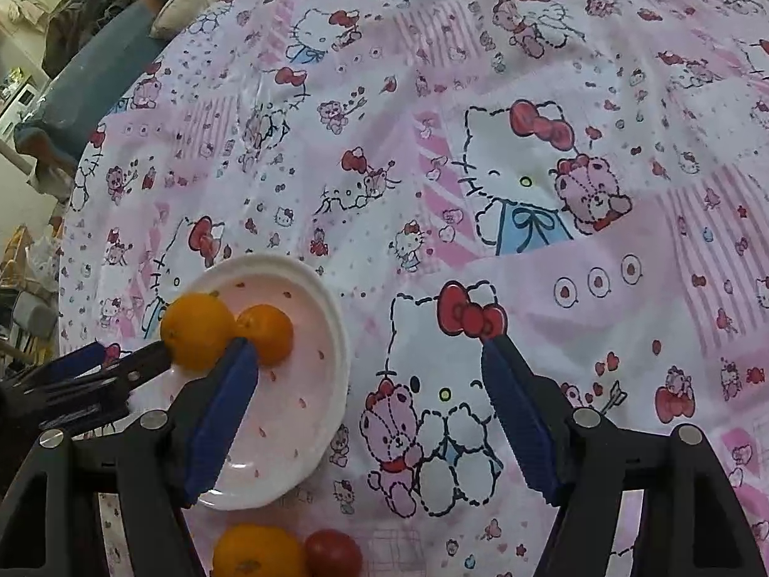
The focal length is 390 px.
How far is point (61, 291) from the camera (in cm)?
38.9
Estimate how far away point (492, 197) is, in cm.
25.5
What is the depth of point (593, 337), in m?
0.189
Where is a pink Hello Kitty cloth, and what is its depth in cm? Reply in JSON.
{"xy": [589, 137], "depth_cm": 24.0}
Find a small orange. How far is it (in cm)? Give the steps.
Location: (261, 324)
Opposite edges: (249, 306), (286, 357)
Apparent size = sqrt((286 - 249)^2 + (357 - 306)^2) = 63 px
Actual size: about 4.4 cm
Depth = focal length * actual size / apparent size = 390 * 4.4 / 63 = 27.2 cm
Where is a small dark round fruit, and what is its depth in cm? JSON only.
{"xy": [330, 550], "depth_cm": 16.9}
